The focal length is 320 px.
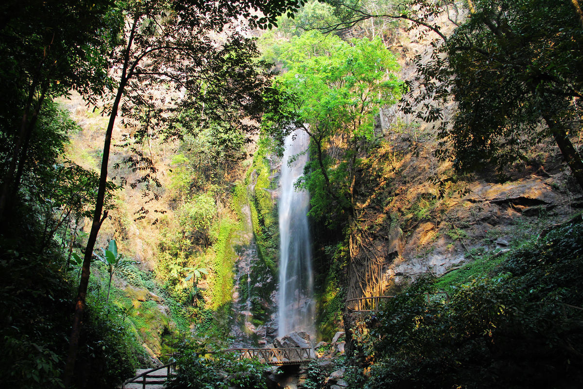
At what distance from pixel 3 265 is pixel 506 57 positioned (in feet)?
26.8

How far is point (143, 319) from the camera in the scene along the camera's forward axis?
12.5 m

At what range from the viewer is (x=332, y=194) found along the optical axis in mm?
13836

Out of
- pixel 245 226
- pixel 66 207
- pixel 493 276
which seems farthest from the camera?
pixel 245 226

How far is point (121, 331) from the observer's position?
785 cm

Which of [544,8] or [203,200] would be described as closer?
[544,8]

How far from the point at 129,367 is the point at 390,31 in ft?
73.4

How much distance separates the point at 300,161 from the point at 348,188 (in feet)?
19.9

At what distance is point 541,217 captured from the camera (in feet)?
28.5

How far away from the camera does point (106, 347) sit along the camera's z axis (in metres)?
6.99

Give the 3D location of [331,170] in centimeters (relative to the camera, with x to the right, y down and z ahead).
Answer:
(183, -110, 1454)

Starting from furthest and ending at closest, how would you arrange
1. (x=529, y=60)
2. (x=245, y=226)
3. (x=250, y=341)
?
(x=245, y=226) → (x=250, y=341) → (x=529, y=60)

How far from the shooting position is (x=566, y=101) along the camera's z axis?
17.4 ft

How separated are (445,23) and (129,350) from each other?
21595 mm

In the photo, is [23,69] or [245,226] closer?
[23,69]

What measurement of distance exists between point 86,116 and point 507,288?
75.4ft

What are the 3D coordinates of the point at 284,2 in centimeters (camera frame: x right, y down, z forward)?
(-11, -331, 547)

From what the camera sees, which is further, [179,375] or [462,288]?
[179,375]

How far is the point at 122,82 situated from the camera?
553 cm

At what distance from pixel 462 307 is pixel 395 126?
11.1 m

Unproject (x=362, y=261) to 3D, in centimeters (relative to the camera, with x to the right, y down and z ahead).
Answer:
(290, 274, 1305)

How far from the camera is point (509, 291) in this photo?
16.6 feet

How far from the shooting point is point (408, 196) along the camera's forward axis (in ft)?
41.2
